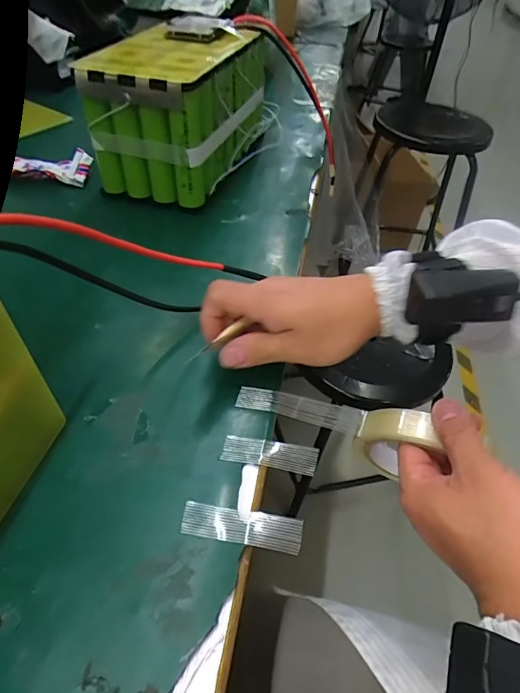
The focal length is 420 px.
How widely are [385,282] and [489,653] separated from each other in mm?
215

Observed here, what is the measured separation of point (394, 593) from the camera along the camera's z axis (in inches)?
28.15

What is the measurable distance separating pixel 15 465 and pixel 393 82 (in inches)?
111.33

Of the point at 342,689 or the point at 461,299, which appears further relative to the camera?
the point at 342,689

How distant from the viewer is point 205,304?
1.046 ft

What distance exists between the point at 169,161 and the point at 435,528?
0.44 metres

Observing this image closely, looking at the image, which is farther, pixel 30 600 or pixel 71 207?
pixel 71 207

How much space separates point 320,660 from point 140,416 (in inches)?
9.71

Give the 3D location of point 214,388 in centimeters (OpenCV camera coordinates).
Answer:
(-3.6, 3.4, 33.9)

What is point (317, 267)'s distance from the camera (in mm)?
1364

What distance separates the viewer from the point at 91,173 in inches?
21.74

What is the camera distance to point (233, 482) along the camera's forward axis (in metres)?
0.28

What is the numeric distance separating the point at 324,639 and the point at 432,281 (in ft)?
1.00

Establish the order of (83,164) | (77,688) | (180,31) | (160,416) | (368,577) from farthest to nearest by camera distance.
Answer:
(368,577), (83,164), (180,31), (160,416), (77,688)

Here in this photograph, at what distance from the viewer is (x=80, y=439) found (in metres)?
0.30

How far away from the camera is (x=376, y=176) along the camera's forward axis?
151.9 cm

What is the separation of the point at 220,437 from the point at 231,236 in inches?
10.38

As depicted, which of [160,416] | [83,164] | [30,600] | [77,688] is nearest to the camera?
[77,688]

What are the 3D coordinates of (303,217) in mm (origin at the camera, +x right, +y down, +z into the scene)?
(52, -154, 503)

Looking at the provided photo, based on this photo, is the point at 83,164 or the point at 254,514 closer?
the point at 254,514

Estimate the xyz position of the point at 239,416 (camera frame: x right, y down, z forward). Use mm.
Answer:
(-16, 53, 323)

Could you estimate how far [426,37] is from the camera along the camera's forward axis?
7.130 ft

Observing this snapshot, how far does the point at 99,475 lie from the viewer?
0.29 meters
